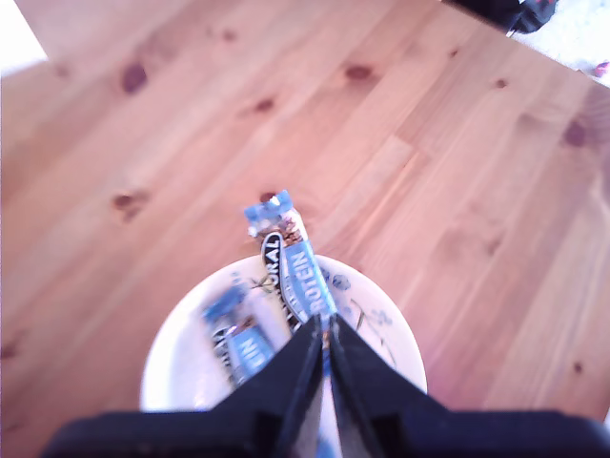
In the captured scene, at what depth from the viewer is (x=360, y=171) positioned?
0.430m

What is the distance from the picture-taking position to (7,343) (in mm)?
357

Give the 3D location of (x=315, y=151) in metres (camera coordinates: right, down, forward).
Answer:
(0.003, -0.084, 0.438)

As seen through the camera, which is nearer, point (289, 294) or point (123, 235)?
point (289, 294)

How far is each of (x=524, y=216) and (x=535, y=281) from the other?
0.065 m

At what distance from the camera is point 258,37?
500mm

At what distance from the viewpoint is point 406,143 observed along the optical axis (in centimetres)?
44.4

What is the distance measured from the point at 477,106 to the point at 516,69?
0.243ft

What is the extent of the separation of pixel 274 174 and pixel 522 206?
0.243 metres

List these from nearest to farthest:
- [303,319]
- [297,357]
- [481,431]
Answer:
[481,431], [297,357], [303,319]

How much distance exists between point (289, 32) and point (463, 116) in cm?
22.1

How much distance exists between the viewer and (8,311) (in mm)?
367

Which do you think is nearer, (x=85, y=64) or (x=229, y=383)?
(x=229, y=383)

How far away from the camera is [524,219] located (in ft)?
1.348

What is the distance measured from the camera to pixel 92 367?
350 mm

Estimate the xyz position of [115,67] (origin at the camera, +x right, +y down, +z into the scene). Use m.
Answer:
(-0.216, -0.184, 0.478)

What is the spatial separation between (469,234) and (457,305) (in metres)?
0.071

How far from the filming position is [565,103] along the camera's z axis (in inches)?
18.46

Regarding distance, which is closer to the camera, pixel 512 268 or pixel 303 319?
pixel 303 319

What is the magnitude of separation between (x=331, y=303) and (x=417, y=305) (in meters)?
0.089

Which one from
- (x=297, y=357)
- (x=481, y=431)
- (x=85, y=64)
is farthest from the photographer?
(x=85, y=64)

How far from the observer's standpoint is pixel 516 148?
44.4 cm

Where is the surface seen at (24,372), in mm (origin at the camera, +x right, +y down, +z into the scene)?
(-231, 111, 348)
